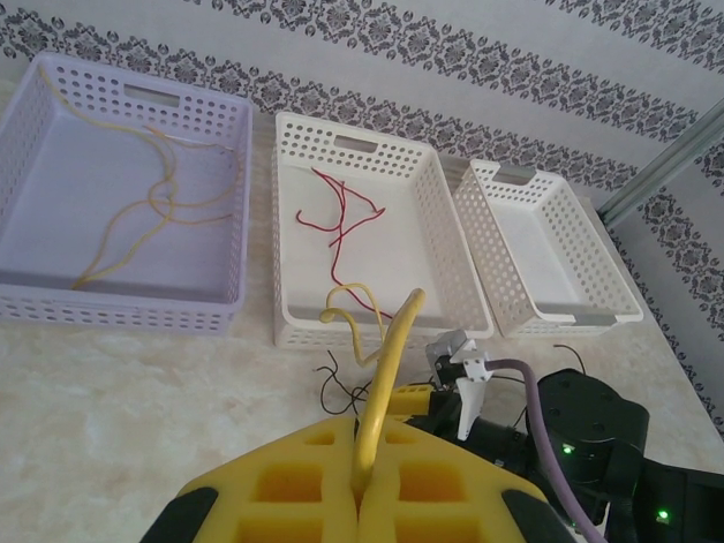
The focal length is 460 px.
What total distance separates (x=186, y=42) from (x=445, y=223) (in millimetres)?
424

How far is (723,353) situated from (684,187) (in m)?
0.313

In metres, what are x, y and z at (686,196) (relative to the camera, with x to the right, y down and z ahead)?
(0.613, -0.142, 0.857)

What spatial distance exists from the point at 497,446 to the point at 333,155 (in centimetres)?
48.2

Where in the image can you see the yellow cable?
(394, 334)

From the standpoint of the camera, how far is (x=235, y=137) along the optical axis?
64.7cm

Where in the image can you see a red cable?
(340, 225)

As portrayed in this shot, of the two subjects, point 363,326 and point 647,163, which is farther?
point 647,163

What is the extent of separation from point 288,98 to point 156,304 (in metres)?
0.402

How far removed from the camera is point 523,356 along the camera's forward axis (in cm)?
64.3

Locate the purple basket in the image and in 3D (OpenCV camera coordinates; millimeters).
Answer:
[121, 306], at (-216, 31, 402)

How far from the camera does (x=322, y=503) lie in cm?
6.1

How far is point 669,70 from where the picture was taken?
2.390ft

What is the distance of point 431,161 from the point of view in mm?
709

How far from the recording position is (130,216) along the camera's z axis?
538 mm

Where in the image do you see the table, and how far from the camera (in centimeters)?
[110, 398], 42.1 centimeters

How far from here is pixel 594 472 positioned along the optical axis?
294mm

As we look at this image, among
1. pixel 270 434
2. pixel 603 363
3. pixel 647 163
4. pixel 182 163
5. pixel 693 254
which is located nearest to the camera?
pixel 270 434

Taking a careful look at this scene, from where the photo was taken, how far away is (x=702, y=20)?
0.663 metres

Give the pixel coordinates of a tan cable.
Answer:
(156,208)

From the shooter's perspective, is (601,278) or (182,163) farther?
(601,278)

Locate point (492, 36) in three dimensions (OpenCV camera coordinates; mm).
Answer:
(185, -333, 642)
